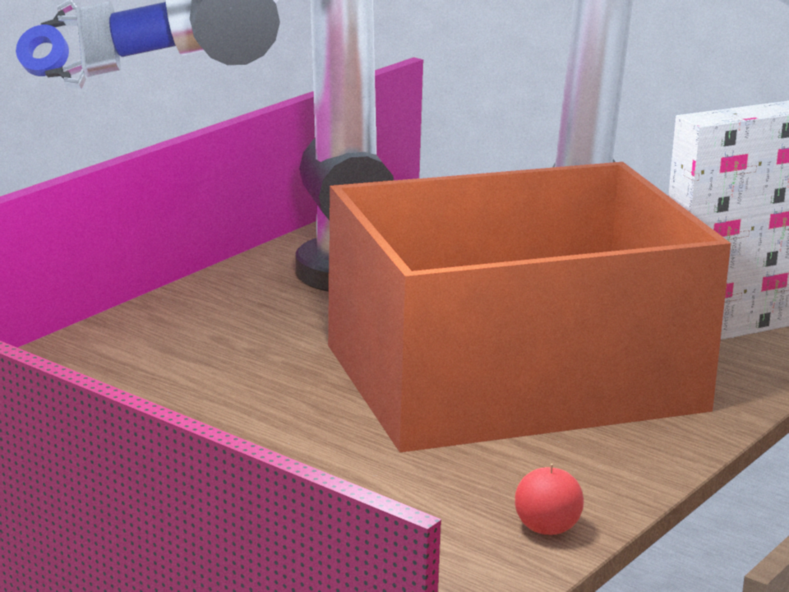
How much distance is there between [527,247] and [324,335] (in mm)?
290

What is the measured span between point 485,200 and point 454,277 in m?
0.325

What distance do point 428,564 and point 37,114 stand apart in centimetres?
347.0

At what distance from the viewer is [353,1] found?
229.7 cm

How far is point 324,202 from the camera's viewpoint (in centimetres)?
237.8

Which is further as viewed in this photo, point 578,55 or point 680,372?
point 578,55

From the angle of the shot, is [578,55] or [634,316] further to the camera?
[578,55]

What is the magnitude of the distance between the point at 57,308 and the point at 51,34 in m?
0.353

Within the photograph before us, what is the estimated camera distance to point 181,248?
2.450 m

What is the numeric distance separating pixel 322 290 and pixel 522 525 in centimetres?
66.6

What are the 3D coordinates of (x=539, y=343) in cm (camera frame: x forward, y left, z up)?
(201.4, -16.7, -5.4)

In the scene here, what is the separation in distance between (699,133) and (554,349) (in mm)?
361

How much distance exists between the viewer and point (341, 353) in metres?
2.214

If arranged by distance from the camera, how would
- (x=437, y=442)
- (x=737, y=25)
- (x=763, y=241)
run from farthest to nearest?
(x=737, y=25)
(x=763, y=241)
(x=437, y=442)

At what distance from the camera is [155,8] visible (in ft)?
7.277

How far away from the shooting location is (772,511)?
3432mm

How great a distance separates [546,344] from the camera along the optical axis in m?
2.017

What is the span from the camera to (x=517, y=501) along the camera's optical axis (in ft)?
6.043

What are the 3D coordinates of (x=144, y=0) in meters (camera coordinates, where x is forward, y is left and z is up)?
(4.625, 0.660, 0.780)

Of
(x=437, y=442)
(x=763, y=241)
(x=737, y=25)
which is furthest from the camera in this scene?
(x=737, y=25)

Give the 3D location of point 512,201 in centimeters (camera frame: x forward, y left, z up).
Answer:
(226.3, -15.2, 12.1)

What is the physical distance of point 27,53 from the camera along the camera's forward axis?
88.27 inches

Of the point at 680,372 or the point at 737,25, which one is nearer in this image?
the point at 680,372
